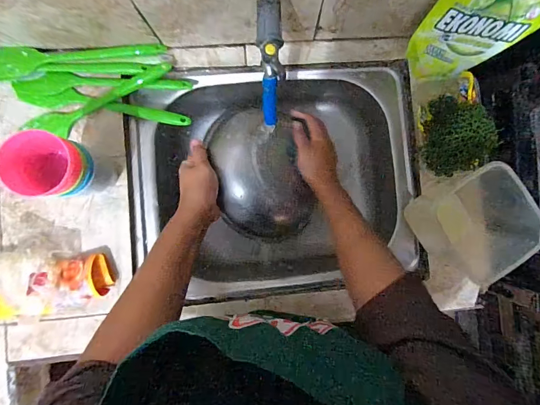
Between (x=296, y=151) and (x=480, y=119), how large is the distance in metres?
0.29

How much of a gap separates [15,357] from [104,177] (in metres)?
0.30

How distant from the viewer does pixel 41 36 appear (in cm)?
53.2

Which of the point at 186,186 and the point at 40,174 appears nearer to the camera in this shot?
the point at 40,174

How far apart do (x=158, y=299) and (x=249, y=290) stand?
19.7 cm

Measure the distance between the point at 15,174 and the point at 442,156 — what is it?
0.57 metres

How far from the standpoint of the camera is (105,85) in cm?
58.1

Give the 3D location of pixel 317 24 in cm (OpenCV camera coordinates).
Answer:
(7.8, -28.5, 51.9)

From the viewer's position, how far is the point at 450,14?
1.465 feet

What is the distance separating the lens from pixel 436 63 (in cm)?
52.1

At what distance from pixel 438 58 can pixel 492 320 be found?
0.46 m

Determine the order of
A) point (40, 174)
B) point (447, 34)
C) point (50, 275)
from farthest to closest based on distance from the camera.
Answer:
1. point (50, 275)
2. point (447, 34)
3. point (40, 174)

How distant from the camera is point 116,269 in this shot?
0.57 meters

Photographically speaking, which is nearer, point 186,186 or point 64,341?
point 186,186

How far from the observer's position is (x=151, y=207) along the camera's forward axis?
607 mm

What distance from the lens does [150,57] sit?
56.8 centimetres

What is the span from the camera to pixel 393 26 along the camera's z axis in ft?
1.71

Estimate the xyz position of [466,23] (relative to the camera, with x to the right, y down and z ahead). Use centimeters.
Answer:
(28.8, -26.1, 45.2)

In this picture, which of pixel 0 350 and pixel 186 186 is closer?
pixel 186 186

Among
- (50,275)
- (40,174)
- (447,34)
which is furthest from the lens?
(50,275)

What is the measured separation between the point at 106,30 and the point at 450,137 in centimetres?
54.6

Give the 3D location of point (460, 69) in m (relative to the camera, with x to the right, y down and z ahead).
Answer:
(0.322, -0.225, 0.525)

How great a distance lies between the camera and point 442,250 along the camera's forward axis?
56.4cm
